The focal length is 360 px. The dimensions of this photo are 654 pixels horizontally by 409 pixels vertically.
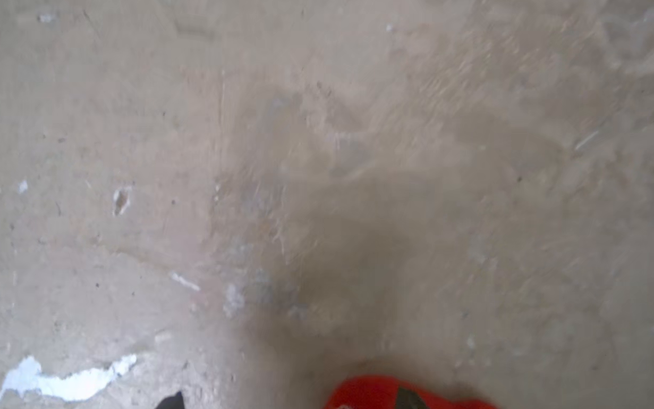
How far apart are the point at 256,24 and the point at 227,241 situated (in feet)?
0.242

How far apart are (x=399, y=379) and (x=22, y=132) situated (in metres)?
0.161

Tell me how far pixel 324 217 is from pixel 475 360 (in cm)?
6.9

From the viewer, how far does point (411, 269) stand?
129 mm

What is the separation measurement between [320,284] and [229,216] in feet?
0.130

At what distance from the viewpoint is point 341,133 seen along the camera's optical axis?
12.9cm

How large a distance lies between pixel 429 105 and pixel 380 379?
0.299 ft

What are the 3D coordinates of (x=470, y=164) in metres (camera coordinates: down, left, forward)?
(-0.013, -0.049, 0.132)

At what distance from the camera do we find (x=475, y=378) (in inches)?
5.10

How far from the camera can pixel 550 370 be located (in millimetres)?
131

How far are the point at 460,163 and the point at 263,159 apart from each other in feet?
0.228

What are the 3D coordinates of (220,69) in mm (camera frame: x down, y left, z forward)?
(-45, 39, 127)

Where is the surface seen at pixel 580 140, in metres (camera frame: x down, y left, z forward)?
(-0.020, -0.086, 0.135)

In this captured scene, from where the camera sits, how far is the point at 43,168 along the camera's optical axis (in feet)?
0.400

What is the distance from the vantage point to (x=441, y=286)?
5.11 inches

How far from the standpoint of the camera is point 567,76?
0.443 ft

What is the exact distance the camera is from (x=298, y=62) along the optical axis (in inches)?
5.09

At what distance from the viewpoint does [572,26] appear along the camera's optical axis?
0.445 ft
